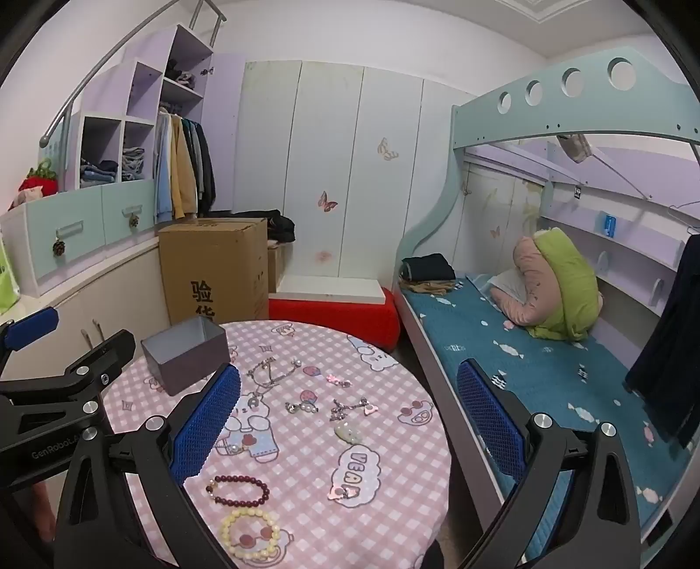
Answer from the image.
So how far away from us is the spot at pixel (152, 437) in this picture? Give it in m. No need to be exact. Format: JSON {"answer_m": 0.06}
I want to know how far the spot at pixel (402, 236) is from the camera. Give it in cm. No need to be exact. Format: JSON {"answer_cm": 175}
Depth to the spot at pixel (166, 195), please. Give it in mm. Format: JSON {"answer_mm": 1018}
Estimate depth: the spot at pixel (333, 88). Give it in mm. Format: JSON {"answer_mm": 1345}
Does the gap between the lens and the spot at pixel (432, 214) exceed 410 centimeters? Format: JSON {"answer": false}
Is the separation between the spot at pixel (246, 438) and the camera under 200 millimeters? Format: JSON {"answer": false}
